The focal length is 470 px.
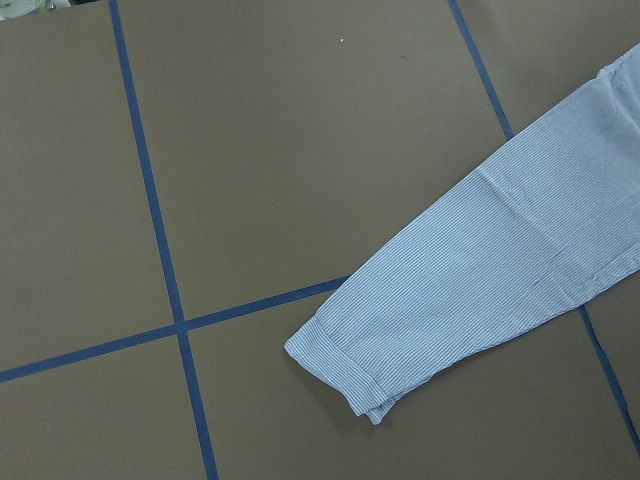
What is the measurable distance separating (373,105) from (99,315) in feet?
1.202

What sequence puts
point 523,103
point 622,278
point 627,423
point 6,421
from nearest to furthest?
1. point 6,421
2. point 627,423
3. point 622,278
4. point 523,103

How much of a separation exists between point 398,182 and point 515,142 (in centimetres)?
14.5

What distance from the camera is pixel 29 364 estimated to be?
440mm

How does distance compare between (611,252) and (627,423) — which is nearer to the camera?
(627,423)

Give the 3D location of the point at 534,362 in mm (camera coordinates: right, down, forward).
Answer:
(216, 121, 468)

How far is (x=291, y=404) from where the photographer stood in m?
0.445

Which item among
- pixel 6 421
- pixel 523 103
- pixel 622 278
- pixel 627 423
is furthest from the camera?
pixel 523 103

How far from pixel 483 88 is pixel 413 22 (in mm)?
118

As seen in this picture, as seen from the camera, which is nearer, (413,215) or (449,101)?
(413,215)

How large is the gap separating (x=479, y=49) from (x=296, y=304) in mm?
376

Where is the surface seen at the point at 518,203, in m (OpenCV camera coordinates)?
(0.217, -0.043, 0.509)

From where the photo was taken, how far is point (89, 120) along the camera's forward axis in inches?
19.90

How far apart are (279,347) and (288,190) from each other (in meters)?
0.165

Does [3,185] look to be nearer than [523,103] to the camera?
Yes

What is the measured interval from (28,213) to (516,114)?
1.784 ft

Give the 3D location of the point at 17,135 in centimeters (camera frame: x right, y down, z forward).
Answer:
(-32.4, -11.5, 49.6)

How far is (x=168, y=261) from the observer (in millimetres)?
472

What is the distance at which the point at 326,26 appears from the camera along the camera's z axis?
0.554m

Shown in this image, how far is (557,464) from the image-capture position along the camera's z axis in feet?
1.459

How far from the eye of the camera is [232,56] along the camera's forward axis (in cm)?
53.6

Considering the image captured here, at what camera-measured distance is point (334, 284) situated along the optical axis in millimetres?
477

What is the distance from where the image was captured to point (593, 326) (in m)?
0.481
